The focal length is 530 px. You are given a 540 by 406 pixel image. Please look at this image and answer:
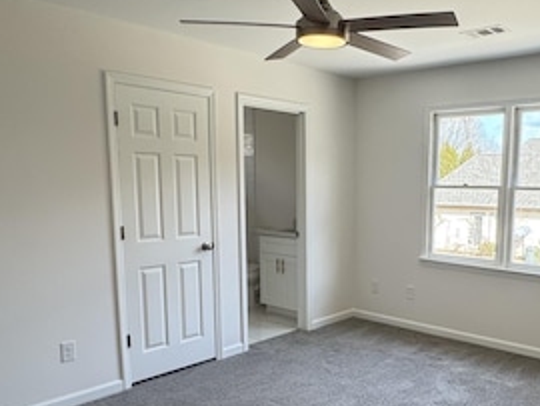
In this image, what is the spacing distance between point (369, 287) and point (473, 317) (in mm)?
1203

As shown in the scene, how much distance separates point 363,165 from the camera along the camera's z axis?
5.42m

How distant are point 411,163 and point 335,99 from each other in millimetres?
971

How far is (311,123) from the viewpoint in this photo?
5051 millimetres

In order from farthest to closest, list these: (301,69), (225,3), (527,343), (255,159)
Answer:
(255,159)
(301,69)
(527,343)
(225,3)

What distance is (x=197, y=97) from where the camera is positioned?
4.28m

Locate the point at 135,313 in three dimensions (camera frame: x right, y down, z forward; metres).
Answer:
(-0.93, 0.82, 3.99)

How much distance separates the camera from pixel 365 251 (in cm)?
546

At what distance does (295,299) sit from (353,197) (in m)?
1.23

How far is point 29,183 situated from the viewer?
138 inches

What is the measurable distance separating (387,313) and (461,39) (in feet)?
9.00

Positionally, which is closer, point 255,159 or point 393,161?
point 393,161

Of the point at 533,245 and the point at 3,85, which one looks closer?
the point at 3,85

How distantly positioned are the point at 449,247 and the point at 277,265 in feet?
6.08

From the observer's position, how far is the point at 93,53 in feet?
12.3

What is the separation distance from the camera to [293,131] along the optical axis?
20.9 ft

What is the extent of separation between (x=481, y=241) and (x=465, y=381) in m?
1.40

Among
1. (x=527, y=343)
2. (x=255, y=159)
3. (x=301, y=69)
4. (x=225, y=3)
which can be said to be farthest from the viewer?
(x=255, y=159)

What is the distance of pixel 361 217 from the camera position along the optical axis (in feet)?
18.0

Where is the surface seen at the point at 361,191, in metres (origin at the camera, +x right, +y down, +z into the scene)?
(0.98, -0.11, 5.47)

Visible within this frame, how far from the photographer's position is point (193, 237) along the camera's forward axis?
4.30 meters

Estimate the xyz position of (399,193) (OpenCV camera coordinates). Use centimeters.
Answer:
(130, -8, 513)
